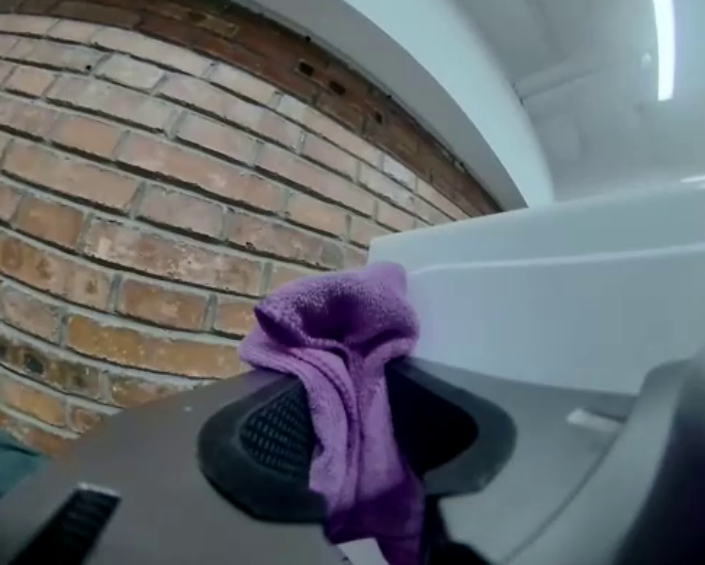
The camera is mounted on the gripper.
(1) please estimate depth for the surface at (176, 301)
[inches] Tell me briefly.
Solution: The surface at (176, 301) has a depth from the camera of 8.9in.
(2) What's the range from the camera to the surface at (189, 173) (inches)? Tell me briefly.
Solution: The surface at (189, 173) sits 8.8in from the camera.
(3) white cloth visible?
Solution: nope
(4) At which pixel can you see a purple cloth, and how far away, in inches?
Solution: (340, 349), 3.7in
